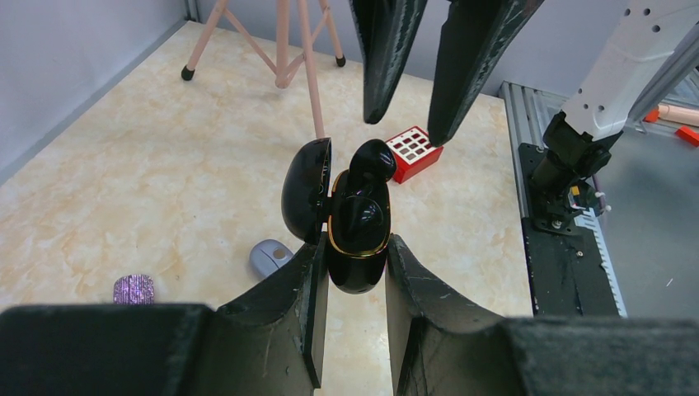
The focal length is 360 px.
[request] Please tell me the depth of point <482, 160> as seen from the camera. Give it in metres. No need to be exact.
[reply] about 0.63m
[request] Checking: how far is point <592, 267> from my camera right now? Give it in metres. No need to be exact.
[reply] about 0.51m
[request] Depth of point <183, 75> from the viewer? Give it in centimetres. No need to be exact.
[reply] about 63cm
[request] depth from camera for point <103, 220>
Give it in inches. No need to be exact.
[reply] about 17in
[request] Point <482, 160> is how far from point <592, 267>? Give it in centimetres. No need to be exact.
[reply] about 24cm
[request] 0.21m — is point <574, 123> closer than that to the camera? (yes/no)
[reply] no
